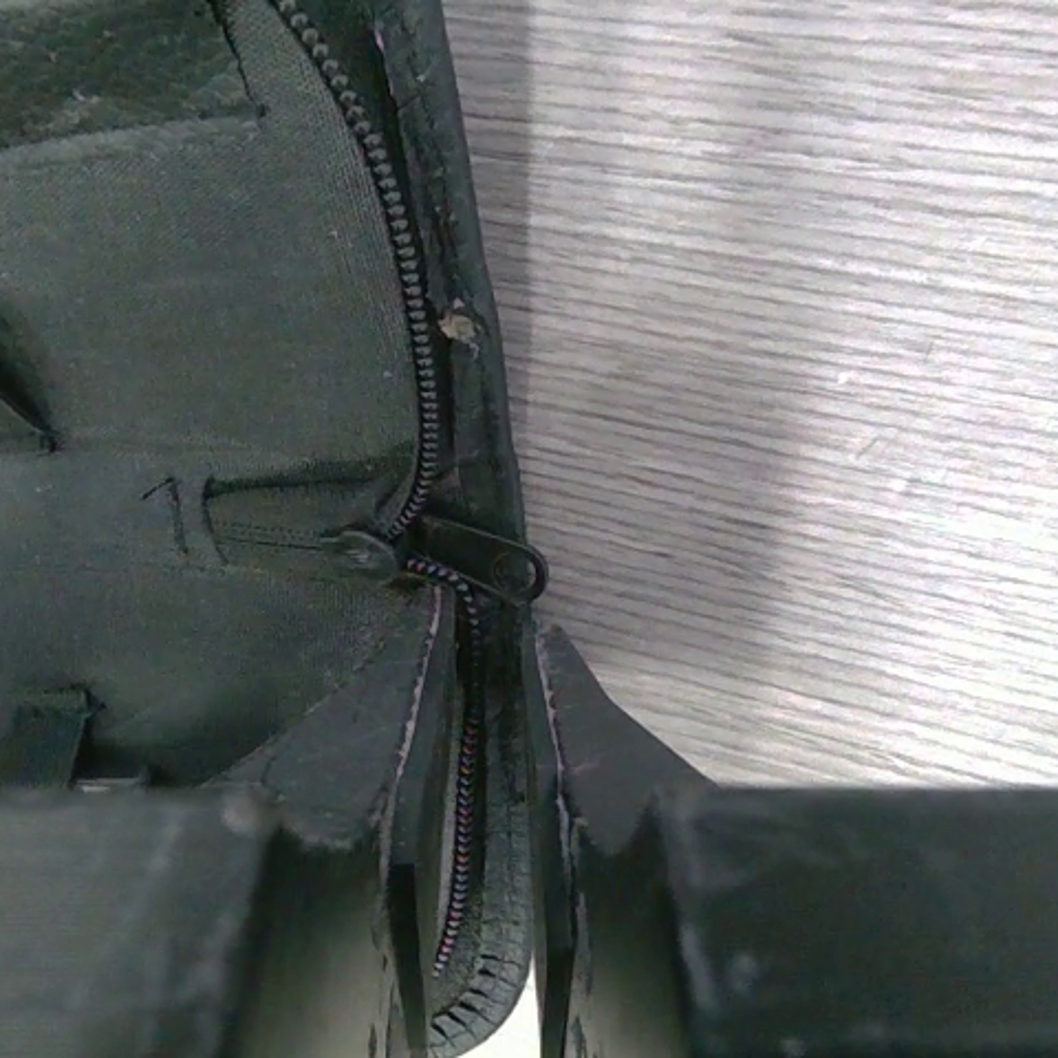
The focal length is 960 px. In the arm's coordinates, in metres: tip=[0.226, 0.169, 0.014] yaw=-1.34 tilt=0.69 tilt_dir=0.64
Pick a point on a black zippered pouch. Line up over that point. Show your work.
Black zippered pouch: at (45, 406)
Spot straight below the gripper: (503, 630)
Gap right in the image: about -0.072 m
Gap up in the image: about 0.034 m
Image right, in the arm's axes = (cos(yaw), sin(yaw)) = (cos(-1.34), sin(-1.34)) = (0.229, -0.973)
Image up, in the arm's axes = (-sin(yaw), cos(yaw)) = (0.973, 0.229)
Move = gap right * image right + gap up * image up = -0.072 * (0.229, -0.973) + 0.034 * (0.973, 0.229) = (0.017, 0.078) m
New position = tip + move = (0.226, 0.169) + (0.017, 0.078) = (0.243, 0.247) m
Length of the move = sqrt(0.017^2 + 0.078^2) = 0.080 m
Lined up before moving (within 0.02 m)? 0.080 >= 0.02, so no
